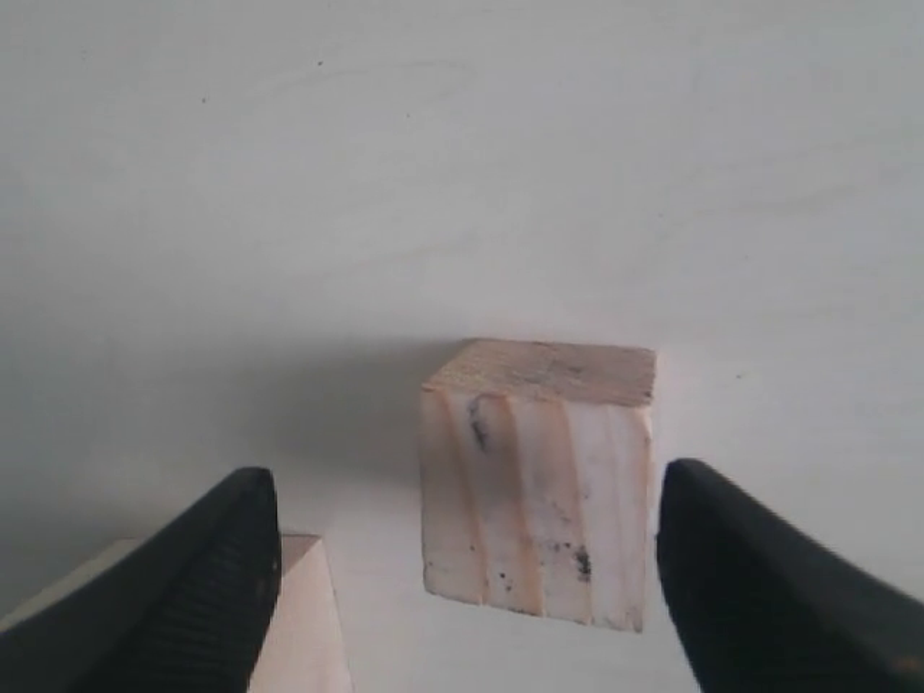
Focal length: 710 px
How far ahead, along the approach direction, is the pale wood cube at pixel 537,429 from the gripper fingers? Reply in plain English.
The pale wood cube at pixel 537,429 lies ahead of the gripper tips, along the gripper axis, by 0.030 metres.
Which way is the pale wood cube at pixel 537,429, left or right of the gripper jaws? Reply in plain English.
Relative to the gripper, the pale wood cube at pixel 537,429 is on the right.
